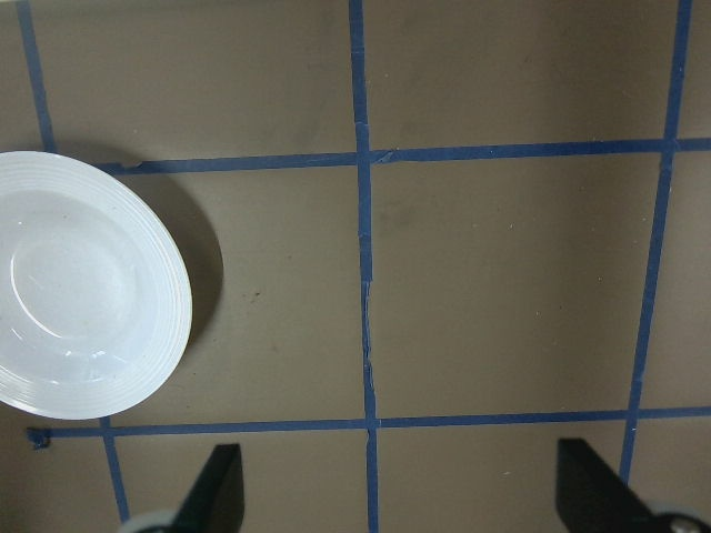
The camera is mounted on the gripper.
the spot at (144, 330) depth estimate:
42.3 centimetres
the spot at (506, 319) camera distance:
44.0 centimetres
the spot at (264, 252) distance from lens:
42.5 centimetres
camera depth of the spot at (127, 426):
47.4 centimetres
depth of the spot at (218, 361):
45.4 centimetres
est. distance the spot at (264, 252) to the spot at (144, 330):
11.8 centimetres
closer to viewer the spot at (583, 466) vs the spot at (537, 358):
the spot at (583, 466)
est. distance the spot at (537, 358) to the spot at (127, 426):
37.8 centimetres
